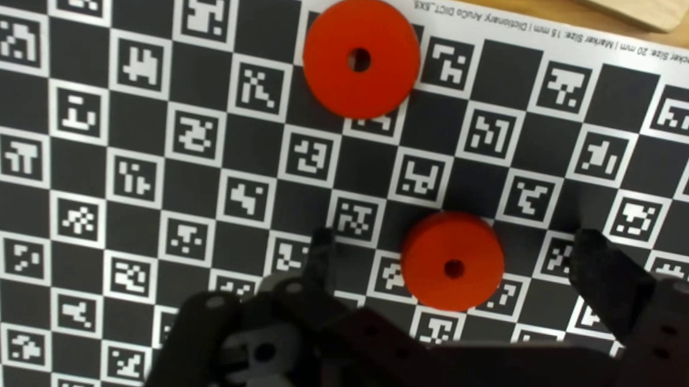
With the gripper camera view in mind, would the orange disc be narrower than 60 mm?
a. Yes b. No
a. Yes
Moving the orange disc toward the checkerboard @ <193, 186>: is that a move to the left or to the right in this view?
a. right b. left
b. left
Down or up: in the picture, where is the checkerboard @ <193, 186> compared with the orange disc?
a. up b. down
a. up
